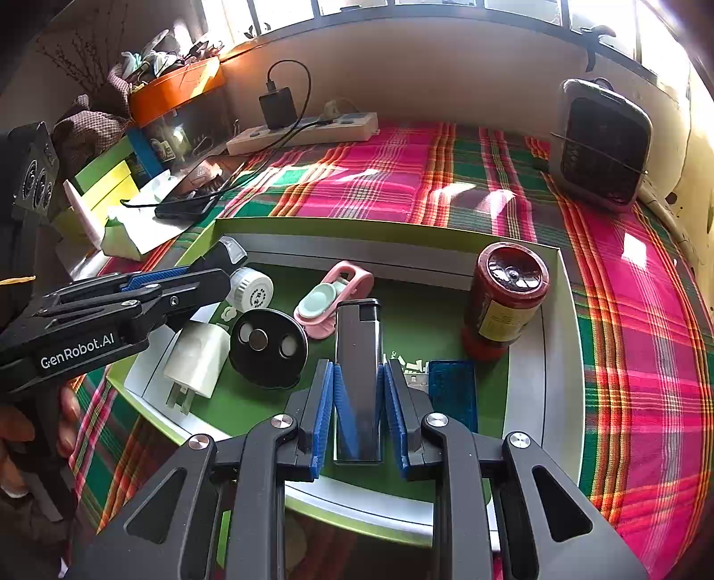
closest to lens, the red jar at [504, 304] or the black round disc at [268, 341]: the red jar
viewer distance to the green-rimmed tray at [556, 357]: 110 mm
camera-nearest of the blue card at [451, 393] and the pink clip at [335, 292]: the blue card
the dark lighter at [358, 375] observed depth: 116 mm
farther item, the white charger plug at [197, 359] vs the surface at [177, 100]: the surface at [177, 100]
